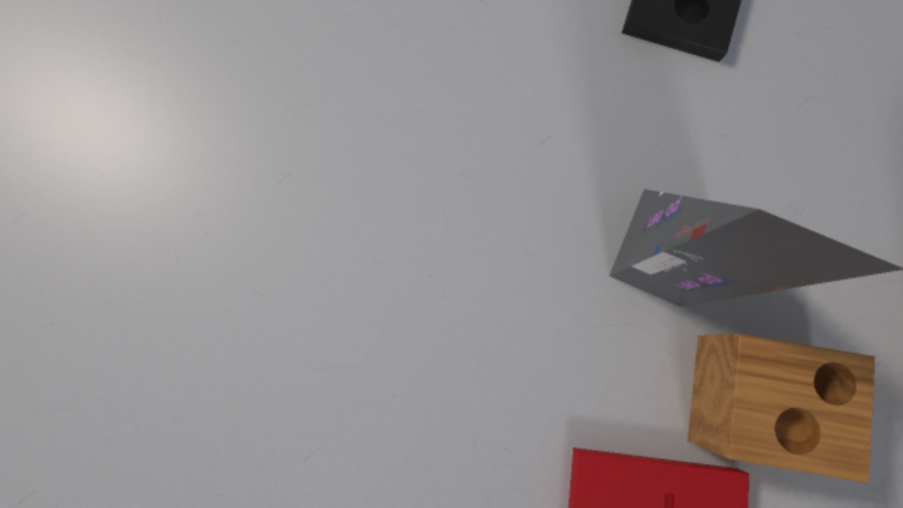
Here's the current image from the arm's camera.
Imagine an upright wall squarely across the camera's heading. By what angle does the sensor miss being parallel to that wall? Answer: 81°
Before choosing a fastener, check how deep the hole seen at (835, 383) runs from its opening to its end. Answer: 1.0 in
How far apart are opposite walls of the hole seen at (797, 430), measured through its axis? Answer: 0.9 in
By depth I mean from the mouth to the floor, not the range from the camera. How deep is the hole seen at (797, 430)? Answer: 0.6 in
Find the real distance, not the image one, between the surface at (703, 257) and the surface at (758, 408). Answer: 3.8 in
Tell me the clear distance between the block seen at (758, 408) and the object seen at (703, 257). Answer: 0.7 in
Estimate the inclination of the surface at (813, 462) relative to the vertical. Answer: 90°
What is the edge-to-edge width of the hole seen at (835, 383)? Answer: 0.8 in
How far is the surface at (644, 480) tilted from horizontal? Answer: 0°
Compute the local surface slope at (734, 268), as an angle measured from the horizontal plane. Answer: 90°
